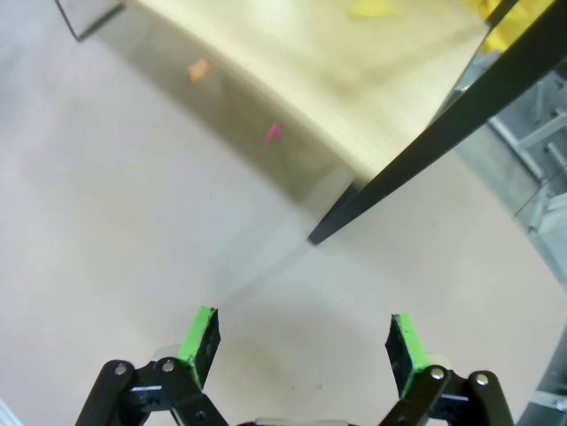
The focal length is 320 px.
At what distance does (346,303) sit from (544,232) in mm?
1290

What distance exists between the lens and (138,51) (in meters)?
0.355

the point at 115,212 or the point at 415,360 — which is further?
the point at 115,212

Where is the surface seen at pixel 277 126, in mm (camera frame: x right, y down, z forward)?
(1, -98, 324)

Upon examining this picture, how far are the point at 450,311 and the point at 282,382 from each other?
0.176m

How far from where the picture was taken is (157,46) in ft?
1.163

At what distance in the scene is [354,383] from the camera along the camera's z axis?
271 millimetres

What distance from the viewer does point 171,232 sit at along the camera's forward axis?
1.004ft

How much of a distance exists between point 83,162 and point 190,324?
0.220 meters

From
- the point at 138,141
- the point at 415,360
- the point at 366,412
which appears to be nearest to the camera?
the point at 415,360

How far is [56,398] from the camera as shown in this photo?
273 mm

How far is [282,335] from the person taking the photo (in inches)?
11.16

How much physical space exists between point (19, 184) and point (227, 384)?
356 millimetres

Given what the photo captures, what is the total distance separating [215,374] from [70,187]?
0.260 metres

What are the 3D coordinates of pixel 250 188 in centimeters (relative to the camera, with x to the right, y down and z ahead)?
(-2.5, -3.2, 31.2)

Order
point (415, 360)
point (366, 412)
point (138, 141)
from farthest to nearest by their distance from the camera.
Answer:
1. point (138, 141)
2. point (366, 412)
3. point (415, 360)

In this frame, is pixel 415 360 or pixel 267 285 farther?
pixel 267 285

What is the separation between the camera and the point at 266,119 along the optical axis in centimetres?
32.6

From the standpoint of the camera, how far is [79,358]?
28.3cm

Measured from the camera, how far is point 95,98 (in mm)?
343

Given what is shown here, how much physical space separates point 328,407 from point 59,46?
23.59 inches

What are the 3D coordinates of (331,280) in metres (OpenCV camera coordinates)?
(0.051, 0.053, 0.292)
